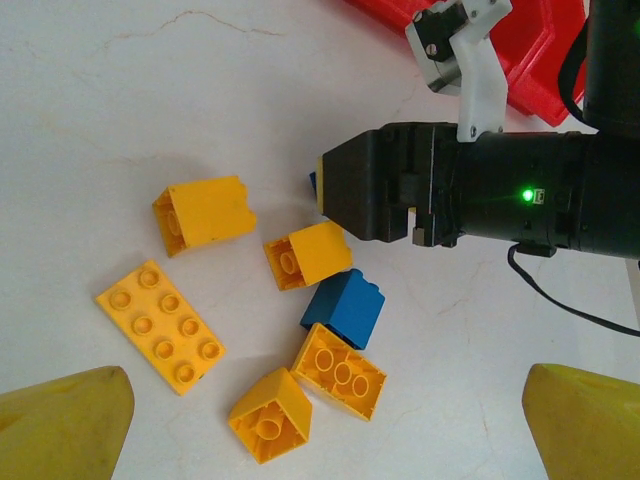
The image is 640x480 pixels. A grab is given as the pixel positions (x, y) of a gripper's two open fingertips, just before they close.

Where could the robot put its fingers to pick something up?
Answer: [[116, 366], [203, 293]]

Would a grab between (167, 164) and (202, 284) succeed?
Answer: Yes

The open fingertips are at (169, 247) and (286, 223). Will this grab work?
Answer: No

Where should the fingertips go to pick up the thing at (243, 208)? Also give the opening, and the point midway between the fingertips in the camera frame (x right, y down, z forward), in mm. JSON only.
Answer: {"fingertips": [[186, 173], [215, 267]], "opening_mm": 55, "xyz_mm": [-66, -10, 218]}

